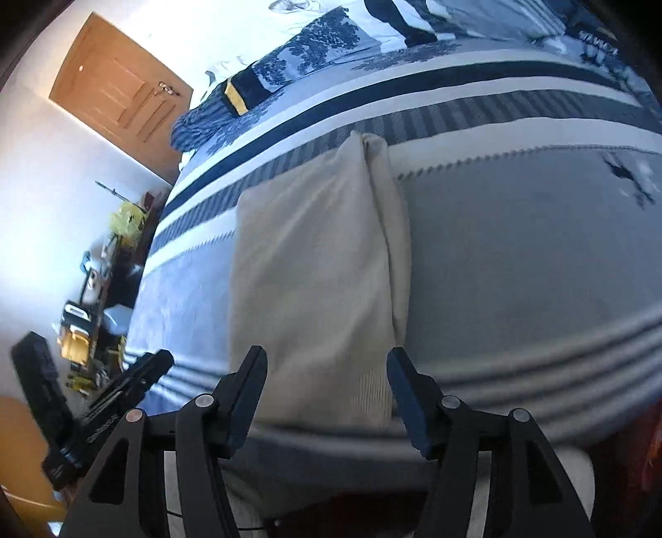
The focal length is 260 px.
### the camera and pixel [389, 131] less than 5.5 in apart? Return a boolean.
false

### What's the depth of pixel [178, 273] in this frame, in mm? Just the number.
497

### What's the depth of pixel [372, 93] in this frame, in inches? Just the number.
16.0

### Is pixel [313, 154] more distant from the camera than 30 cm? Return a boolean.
true

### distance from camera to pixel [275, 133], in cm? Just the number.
53.0

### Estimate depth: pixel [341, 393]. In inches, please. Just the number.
8.4

